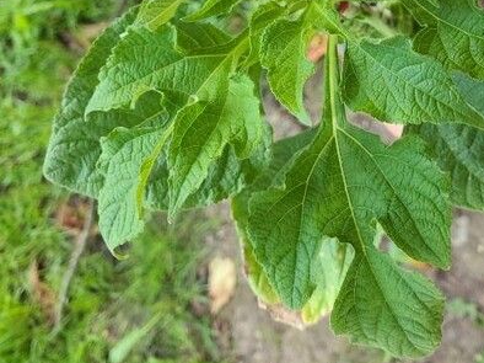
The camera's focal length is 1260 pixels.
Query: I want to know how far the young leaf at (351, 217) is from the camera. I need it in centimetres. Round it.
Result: About 78 cm.
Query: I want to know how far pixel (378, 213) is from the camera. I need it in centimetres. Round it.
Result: About 77 cm.
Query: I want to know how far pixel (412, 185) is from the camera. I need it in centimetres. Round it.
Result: About 77 cm.
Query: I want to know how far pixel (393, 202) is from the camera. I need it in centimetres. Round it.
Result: About 77 cm.
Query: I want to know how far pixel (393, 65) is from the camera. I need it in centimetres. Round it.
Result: About 74 cm.
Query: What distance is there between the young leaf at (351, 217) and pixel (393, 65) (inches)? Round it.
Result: About 4 in.
